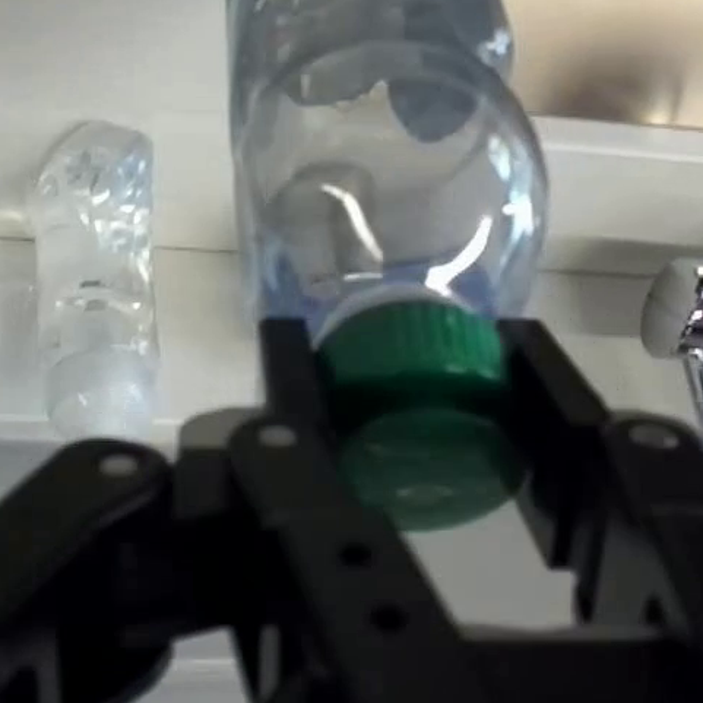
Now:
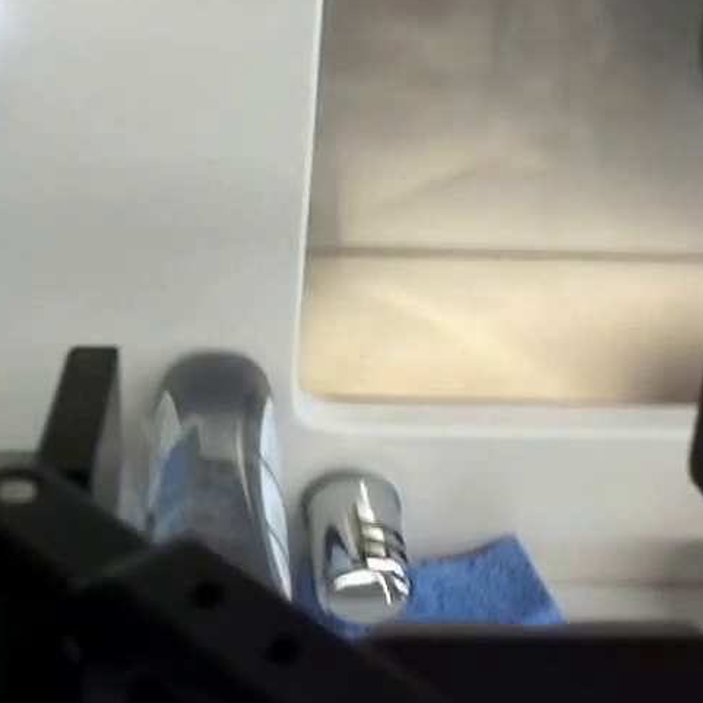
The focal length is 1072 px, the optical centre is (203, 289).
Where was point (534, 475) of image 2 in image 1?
hidden
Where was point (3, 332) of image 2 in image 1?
[4, 9]
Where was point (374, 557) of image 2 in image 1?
hidden
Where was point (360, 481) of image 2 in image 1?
hidden
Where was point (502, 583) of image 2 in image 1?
hidden
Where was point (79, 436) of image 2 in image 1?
on the gripper
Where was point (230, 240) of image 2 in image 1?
out of view
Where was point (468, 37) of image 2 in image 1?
out of view
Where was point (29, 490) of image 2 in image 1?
on the gripper
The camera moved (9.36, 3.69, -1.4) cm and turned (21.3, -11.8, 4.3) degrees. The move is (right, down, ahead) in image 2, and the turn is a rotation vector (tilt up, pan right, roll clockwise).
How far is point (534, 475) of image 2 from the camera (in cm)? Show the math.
In image 1: hidden, so can't triangulate
Depth ≈ 49.7 cm
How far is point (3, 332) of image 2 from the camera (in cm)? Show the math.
In image 1: (4, 9)
Lens distortion: small
With the camera's turn undone = (4, 9) rotated by (-21.3, 11.8, -4.3) degrees = (227, 423)
Disparity in x = 227 − 3 = 224 px
Pixels from centre = 227 − 203 = 24 px
Depth = (focal length × move right − pixels from centre × move ahead) ÷ disparity = (1072 × 9.36 − 24 × (-1.4)) ÷ 224 = (10033.92 − (-33.6)) ÷ 224 = 10067.52 ÷ 224 = 44.9 cm
